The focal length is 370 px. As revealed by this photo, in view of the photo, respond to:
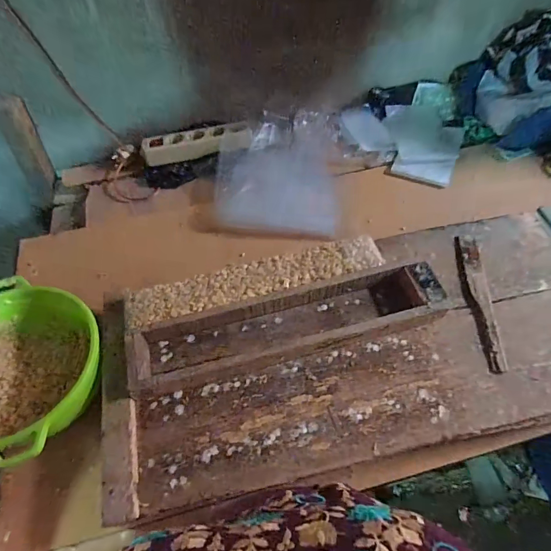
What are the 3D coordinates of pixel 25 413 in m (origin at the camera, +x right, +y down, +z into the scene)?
(-0.339, 0.187, 0.477)

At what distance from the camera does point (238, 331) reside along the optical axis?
518 millimetres

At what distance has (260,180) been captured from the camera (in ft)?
2.439

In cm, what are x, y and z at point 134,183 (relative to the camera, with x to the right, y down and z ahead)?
(-29.9, -19.3, 77.4)

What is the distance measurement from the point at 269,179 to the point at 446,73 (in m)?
0.483

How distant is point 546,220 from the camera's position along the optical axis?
0.632 meters

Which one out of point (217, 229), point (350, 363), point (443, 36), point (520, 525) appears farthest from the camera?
point (520, 525)

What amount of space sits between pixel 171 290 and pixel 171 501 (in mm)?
263

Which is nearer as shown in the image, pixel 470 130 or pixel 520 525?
pixel 470 130

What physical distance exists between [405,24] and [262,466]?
827 millimetres

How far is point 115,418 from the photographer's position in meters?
0.428

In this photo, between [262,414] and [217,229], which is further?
[217,229]

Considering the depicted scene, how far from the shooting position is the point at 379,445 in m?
0.428

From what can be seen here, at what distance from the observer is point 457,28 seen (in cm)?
76.8

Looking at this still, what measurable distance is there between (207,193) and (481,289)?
517 millimetres

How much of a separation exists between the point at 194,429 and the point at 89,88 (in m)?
0.640

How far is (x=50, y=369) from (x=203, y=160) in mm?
511

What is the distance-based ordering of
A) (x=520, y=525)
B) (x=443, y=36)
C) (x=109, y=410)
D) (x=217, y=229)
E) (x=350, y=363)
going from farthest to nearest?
(x=520, y=525)
(x=443, y=36)
(x=217, y=229)
(x=350, y=363)
(x=109, y=410)

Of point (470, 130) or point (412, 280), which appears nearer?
point (412, 280)

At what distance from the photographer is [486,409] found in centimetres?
45.6

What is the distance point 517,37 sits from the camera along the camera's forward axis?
75.1 centimetres

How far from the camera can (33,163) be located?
0.730 metres

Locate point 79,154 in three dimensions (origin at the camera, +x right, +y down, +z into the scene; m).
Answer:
(-0.461, -0.281, 0.858)
